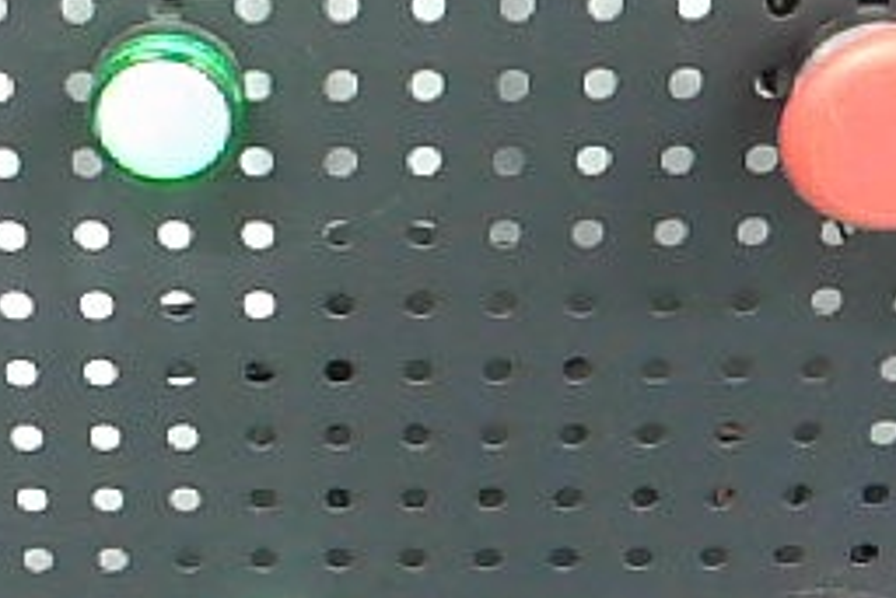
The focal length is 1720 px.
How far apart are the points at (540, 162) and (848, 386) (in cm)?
8.4
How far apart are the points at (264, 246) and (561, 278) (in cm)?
5.8
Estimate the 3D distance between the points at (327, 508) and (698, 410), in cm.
7.9
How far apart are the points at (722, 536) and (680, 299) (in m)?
0.061
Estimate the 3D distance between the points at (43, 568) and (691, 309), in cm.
14.6
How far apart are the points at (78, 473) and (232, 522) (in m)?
0.034
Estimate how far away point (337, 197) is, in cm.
32.6
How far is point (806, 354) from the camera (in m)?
0.342
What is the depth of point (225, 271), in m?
0.332
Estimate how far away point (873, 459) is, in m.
0.354
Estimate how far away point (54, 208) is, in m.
0.326
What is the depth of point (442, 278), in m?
0.333
